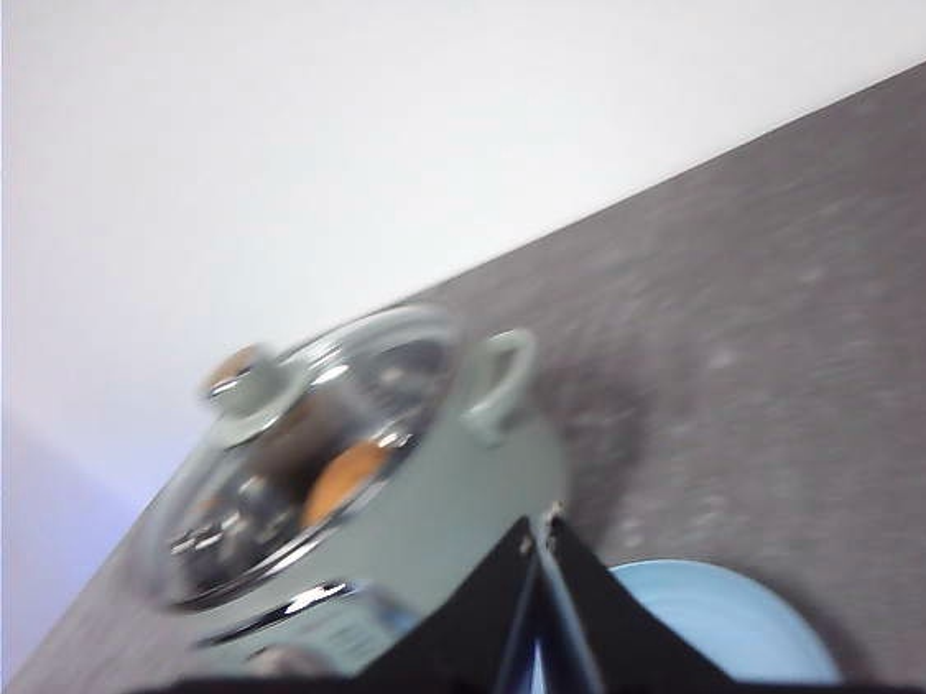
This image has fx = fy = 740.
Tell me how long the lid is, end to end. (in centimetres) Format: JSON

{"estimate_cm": 22.0}

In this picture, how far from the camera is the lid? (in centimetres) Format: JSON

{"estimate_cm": 50.6}

